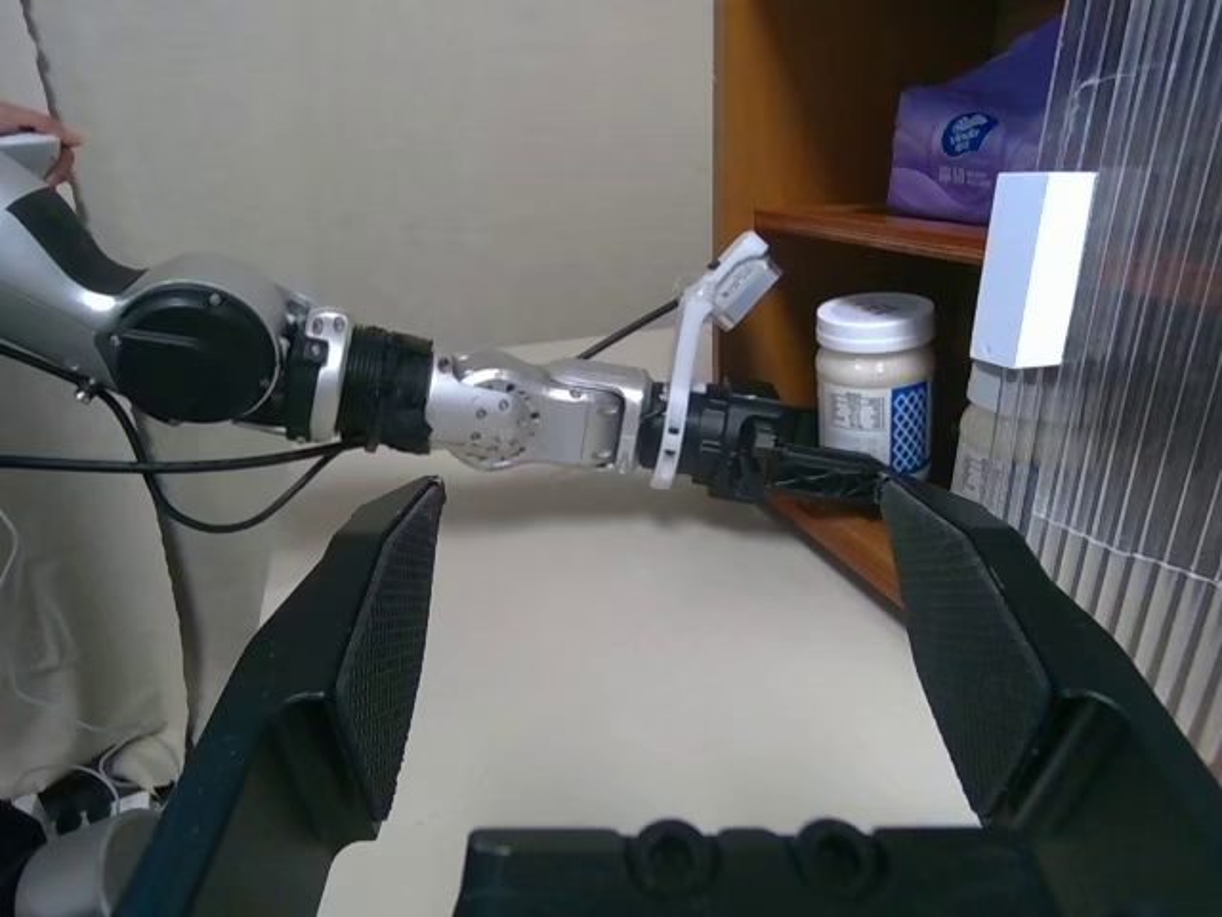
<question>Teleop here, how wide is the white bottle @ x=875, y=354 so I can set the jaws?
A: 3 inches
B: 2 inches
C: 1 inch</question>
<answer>B</answer>
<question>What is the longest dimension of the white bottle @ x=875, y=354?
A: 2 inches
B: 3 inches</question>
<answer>B</answer>
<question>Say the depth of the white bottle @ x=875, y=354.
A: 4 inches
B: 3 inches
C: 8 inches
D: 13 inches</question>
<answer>D</answer>
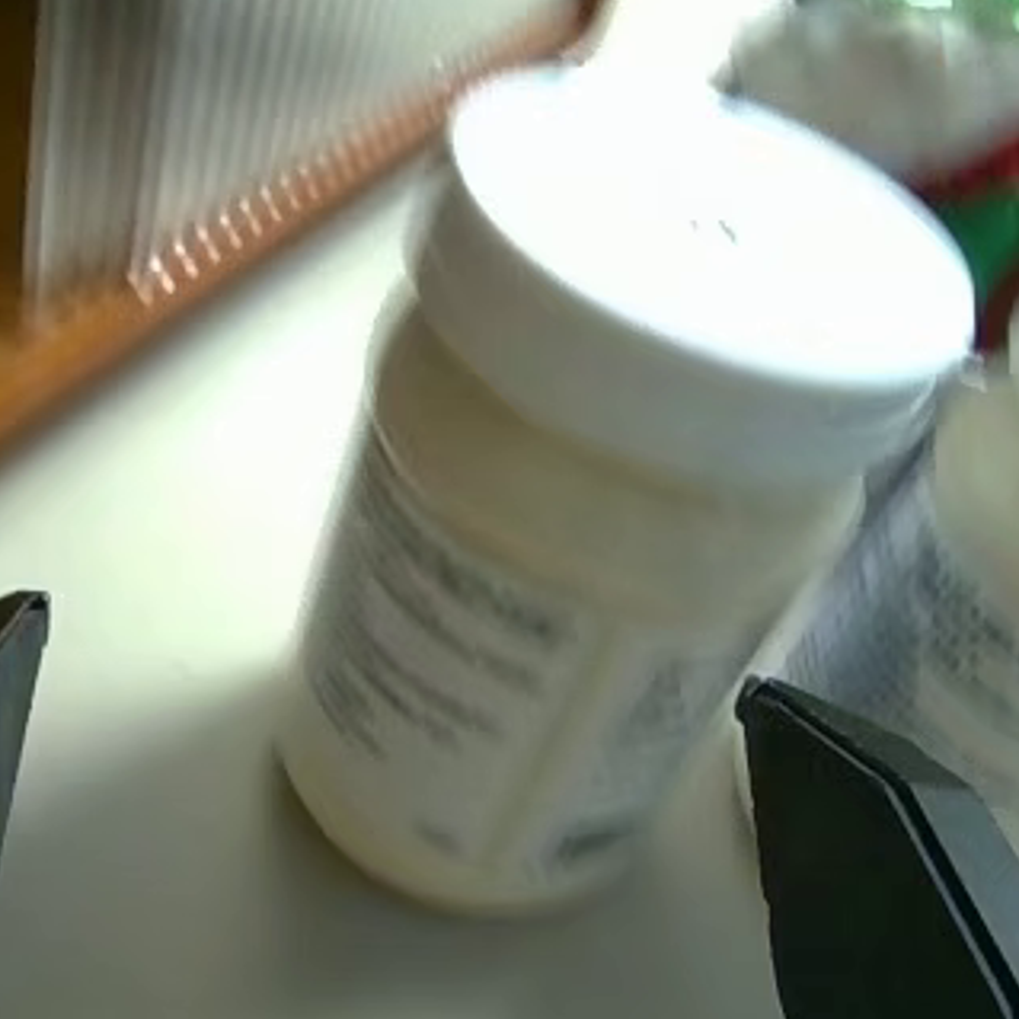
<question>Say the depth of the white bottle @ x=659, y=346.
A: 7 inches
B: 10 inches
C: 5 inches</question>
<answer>C</answer>
